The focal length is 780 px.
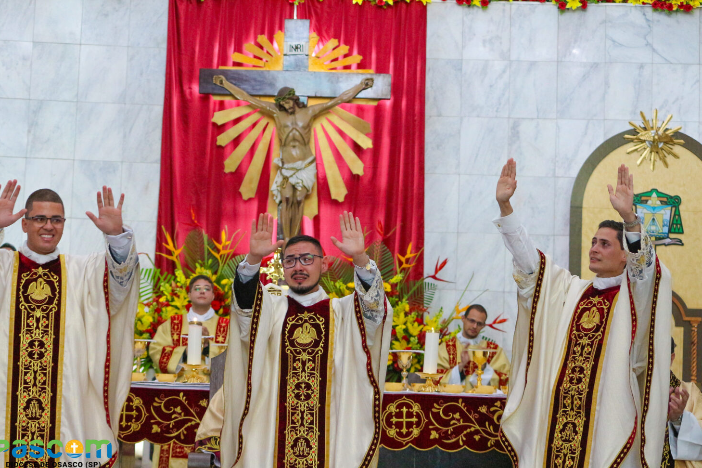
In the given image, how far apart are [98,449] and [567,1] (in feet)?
23.2

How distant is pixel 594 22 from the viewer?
8.86 m

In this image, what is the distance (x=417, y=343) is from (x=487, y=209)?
2.40 metres

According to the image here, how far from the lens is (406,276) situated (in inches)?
324

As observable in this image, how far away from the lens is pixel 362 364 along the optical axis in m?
4.26

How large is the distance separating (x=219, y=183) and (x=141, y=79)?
148cm

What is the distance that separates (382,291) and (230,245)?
4.61 meters

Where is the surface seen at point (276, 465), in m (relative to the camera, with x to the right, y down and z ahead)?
(-0.39, 1.23, 4.16)

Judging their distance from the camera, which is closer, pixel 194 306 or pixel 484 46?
pixel 194 306

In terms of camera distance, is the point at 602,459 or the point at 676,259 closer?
the point at 602,459

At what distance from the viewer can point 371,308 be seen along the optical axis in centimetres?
420

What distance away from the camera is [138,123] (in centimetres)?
877

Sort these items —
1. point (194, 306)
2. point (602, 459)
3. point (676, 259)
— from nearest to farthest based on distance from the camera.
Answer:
point (602, 459), point (194, 306), point (676, 259)

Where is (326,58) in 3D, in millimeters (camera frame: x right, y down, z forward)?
(-271, -1938, 8640)

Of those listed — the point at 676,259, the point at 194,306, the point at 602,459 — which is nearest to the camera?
the point at 602,459

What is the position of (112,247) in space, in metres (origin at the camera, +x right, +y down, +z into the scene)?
(-1.31, 0.07, 4.29)

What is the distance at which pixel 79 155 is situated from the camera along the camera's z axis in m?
8.67

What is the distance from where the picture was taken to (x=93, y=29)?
8.76 metres

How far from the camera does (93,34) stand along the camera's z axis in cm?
875

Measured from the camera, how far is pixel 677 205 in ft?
28.2

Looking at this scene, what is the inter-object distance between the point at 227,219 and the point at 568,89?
13.5ft

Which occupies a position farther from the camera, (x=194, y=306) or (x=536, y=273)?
(x=194, y=306)

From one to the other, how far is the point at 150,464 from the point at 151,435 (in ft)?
10.7
